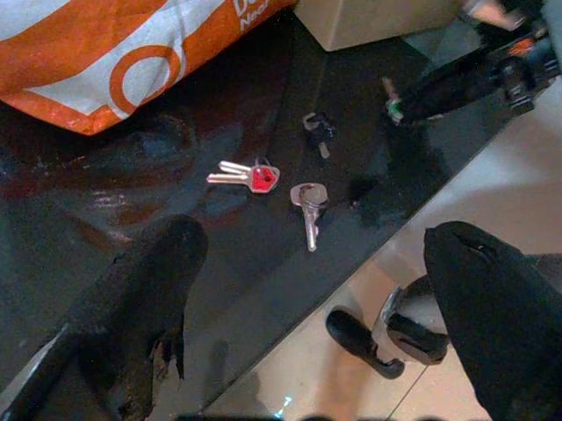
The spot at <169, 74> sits 0.269m from the camera.
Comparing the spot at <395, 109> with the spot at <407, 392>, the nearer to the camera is the spot at <395, 109>.
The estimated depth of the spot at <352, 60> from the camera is 0.345m.
